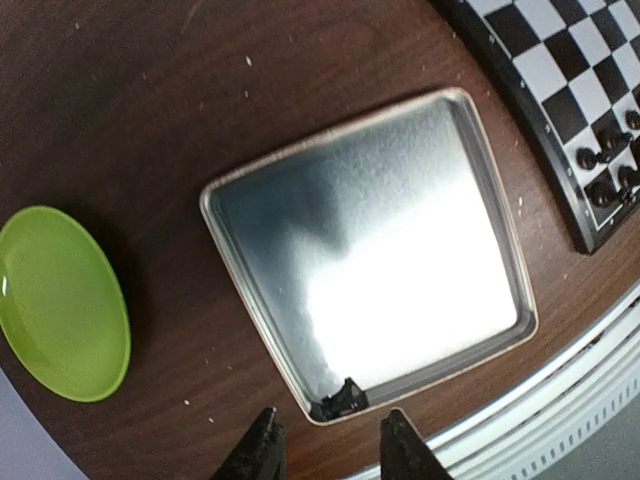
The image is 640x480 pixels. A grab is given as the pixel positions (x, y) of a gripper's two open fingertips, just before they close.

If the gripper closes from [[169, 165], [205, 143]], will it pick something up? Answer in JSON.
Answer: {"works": false, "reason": "misses"}

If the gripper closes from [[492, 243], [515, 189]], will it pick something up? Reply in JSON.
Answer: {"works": false, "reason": "slips"}

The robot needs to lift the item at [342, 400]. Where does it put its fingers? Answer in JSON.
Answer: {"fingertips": [[244, 325], [281, 310]]}

